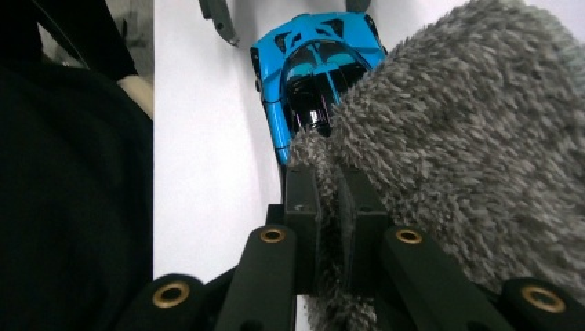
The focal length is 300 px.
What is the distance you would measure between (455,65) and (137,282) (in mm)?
246

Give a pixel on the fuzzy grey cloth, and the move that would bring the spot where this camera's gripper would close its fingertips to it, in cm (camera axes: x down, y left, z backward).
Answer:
(469, 138), offset (-1.5, -4.9, 1.5)

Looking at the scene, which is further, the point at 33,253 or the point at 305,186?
the point at 33,253

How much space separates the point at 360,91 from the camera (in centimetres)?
11.0

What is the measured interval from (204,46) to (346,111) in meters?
0.134

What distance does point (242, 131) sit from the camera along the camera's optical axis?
0.167 m

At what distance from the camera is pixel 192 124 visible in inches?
6.84

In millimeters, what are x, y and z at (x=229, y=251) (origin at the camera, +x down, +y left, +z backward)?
(40, 29, -139)

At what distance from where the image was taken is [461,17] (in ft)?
0.342

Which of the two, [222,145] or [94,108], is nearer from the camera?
[222,145]

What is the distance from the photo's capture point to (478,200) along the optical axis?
0.090m

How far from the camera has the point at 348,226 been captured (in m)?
0.076

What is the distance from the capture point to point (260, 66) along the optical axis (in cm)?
15.1

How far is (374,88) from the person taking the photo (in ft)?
0.352

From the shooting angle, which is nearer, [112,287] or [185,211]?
[185,211]

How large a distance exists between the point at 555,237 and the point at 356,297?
0.058m

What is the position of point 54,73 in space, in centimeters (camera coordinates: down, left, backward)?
(-9.5, 24.6, -30.8)

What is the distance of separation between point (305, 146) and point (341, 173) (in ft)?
0.060
